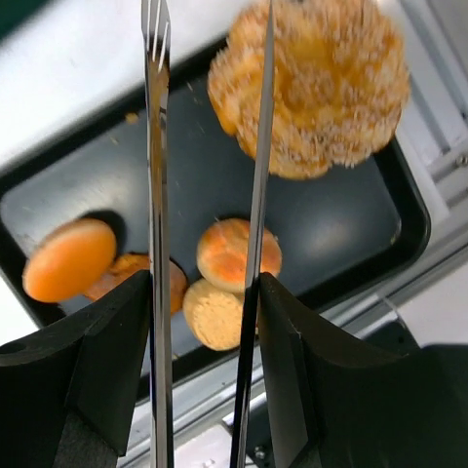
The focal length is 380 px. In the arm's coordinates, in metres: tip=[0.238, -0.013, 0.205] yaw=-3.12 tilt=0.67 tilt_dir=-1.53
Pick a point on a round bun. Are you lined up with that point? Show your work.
Round bun: pixel (342, 90)
Going straight down, the gripper lands at: (215, 210)
Gap right in the image ≈ 0.080 m
Gap up in the image ≈ 0.087 m
Image right, in the arm's axes = (cos(yaw), sin(yaw)) = (cos(-3.12), sin(-3.12)) = (-1.000, -0.022)
Image up, in the arm's axes = (-sin(yaw), cos(yaw)) = (0.022, -1.000)
Move = gap right × image right + gap up × image up = 0.080 × (-1.000, -0.022) + 0.087 × (0.022, -1.000) = (-0.078, -0.089) m
Target = tip + move = (0.238, -0.013) + (-0.078, -0.089) = (0.160, -0.102) m
Distance to move = √((-0.078)² + (-0.089)²) = 0.118 m
Lined up (within 0.02 m)? 0.118 ≥ 0.02, so no
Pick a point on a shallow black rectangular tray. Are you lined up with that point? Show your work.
Shallow black rectangular tray: pixel (351, 226)
Going straight down, the gripper lands at: (215, 210)
Gap right in the image ≈ 0.122 m
Gap up in the image ≈ -0.015 m
Image right, in the arm's axes = (cos(yaw), sin(yaw)) = (cos(-3.12), sin(-3.12)) = (-1.000, -0.022)
Image up, in the arm's axes = (-sin(yaw), cos(yaw)) = (0.022, -1.000)
Move = gap right × image right + gap up × image up = 0.122 × (-1.000, -0.022) + (-0.015) × (0.022, -1.000) = (-0.122, 0.012) m
Target = tip + move = (0.238, -0.013) + (-0.122, 0.012) = (0.116, -0.001) m
Distance to move = √((-0.122)² + 0.012²) = 0.123 m
Lined up (within 0.02 m)? 0.123 ≥ 0.02, so no
